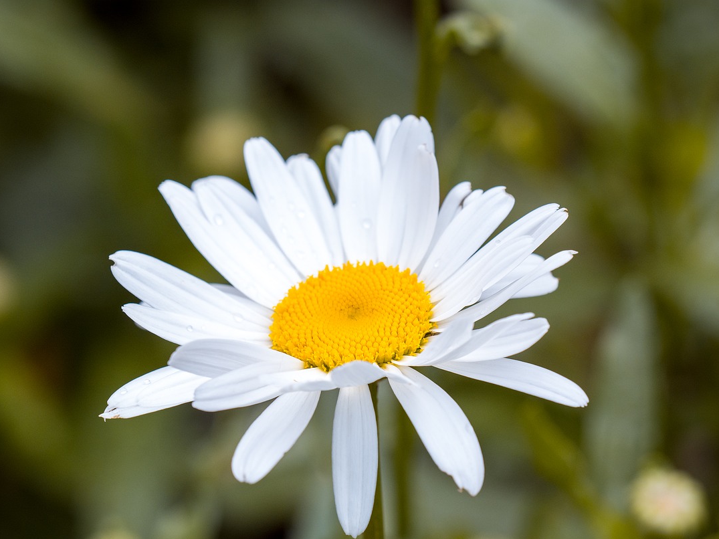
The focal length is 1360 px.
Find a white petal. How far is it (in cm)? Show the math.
Position in the image: (182, 292)
Opposite edges: (110, 258), (267, 326)
Apparent size = √((267 − 110)² + (326 − 258)²) = 171 px
Actual size ≈ 2.5 cm
Distance from the camera = focal length × actual size / apparent size = 1360 × 2.5 / 171 = 19.9 cm
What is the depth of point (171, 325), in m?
0.195
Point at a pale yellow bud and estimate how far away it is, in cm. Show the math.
Position in the image: (668, 502)
Opposite edges: (633, 485), (705, 517)
Apparent size = √((705 − 633)² + (517 − 485)²) = 79 px
Actual size ≈ 1.4 cm
Distance from the camera = focal length × actual size / apparent size = 1360 × 1.4 / 79 = 24.1 cm
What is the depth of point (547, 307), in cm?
32.1
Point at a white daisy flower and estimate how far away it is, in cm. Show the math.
Position in the image: (344, 304)
Opposite edges: (135, 321), (556, 283)
Apparent size = √((556 − 135)² + (321 − 283)²) = 423 px
Actual size ≈ 6.2 cm
Distance from the camera = focal length × actual size / apparent size = 1360 × 6.2 / 423 = 19.9 cm
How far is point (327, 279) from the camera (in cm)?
20.7
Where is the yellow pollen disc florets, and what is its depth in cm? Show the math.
Position in the image: (352, 317)
Opposite edges: (270, 329), (431, 305)
Apparent size = √((431 − 270)² + (329 − 305)²) = 163 px
Actual size ≈ 2.4 cm
Distance from the camera = focal length × actual size / apparent size = 1360 × 2.4 / 163 = 20.0 cm
